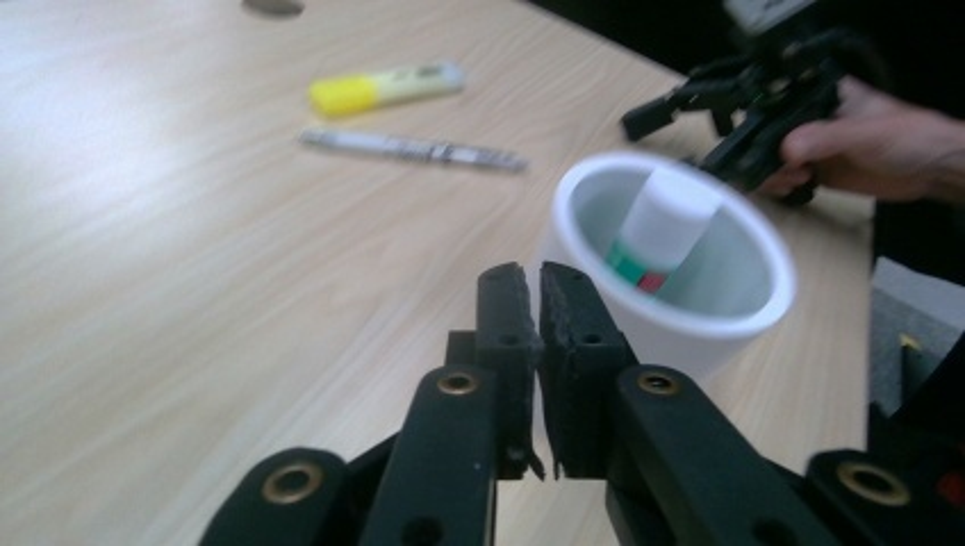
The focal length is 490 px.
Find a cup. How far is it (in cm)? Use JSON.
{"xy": [722, 301], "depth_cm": 18.9}
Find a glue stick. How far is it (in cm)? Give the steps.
Location: (674, 205)
Opposite edges: (630, 210), (690, 247)
Size in pixels = sqrt((690 - 630)^2 + (247 - 210)^2) = 70 px
Actual size ≈ 2.4 cm
Depth = focal length * actual size / size in pixels = 490 * 2.4 / 70 = 16.8 cm
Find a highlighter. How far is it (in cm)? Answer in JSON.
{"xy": [342, 96], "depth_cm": 32.5}
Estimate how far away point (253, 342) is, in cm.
21.2
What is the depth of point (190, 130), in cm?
29.1
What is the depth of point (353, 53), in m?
0.395
